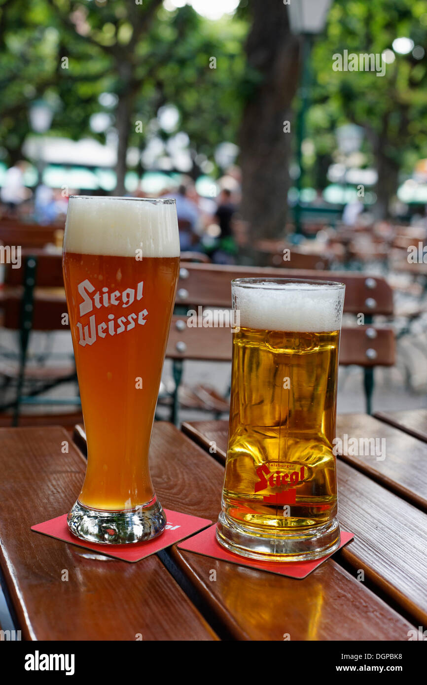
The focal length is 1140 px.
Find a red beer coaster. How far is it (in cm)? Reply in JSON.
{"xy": [133, 549], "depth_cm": 77.3}
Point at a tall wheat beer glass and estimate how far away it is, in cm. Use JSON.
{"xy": [118, 353], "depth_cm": 77.6}
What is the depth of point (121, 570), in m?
0.74
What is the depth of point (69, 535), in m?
0.78
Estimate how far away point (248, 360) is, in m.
0.79
